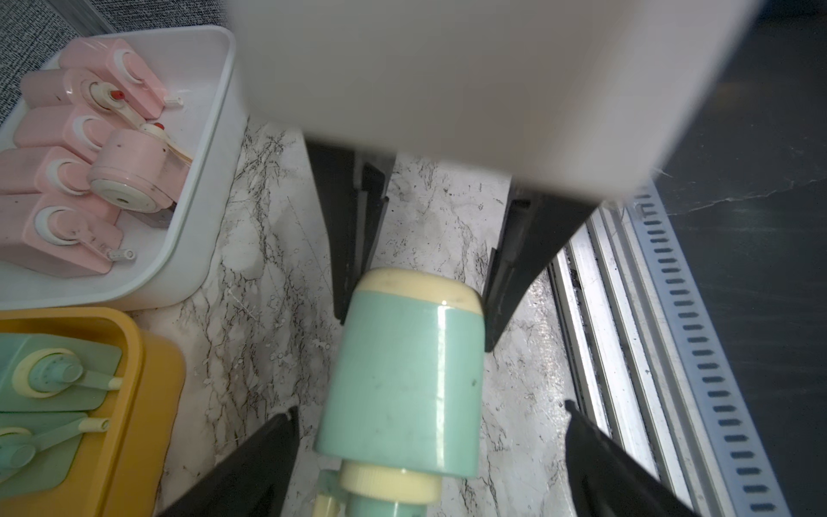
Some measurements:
What left-right and up-down translation of the end effector aligns it with the yellow bin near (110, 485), leaving depth alone? [millimetres] A rough figure will do. Count left and up as positive.
213, -126
From the fingertips, how far forward (along the gripper axis) is the yellow bin? [millimetres] A rough figure will do.
49
